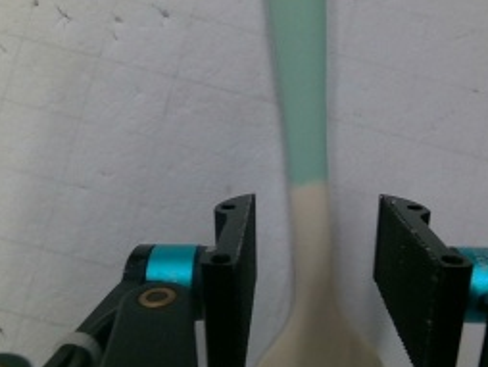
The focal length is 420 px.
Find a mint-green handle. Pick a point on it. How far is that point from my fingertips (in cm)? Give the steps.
Where the fingertips would meet: pixel (312, 237), depth ≈ 11.4 cm
Mint-green handle: pixel (298, 102), depth ≈ 12.8 cm
Forward = object depth - fingertip depth = 12.8 - 11.4 = 1.4 cm
Right of the fingertips ≈ -0.3 cm
Down from the fingertips ≈ -4.0 cm
Straight-line distance = √(forward² + right² + down²) = √(1.4² + (-0.3)² + (-4.0)²) = 4.2 cm
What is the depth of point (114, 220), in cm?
12.2
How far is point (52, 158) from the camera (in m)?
0.12
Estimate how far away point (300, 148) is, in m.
0.13
